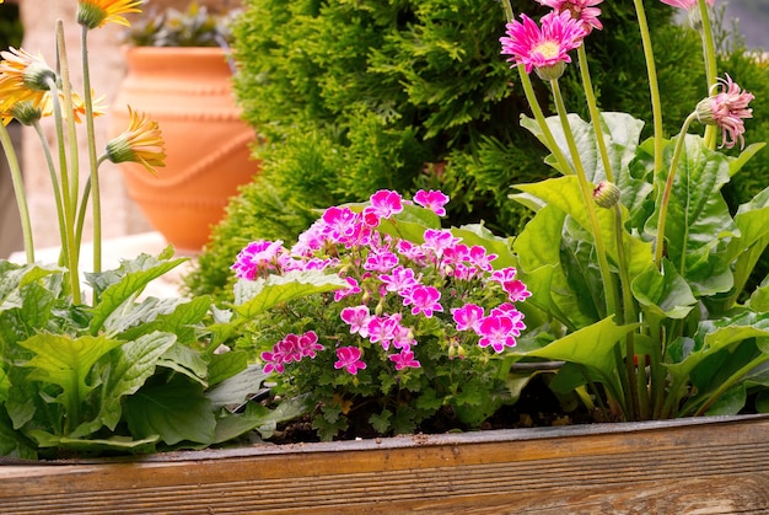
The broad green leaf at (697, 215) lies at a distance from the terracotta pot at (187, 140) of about 1.46 m.
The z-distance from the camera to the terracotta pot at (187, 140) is 2.81 m.
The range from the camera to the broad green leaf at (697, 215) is 1.51 m.
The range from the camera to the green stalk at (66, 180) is 1.45 m.
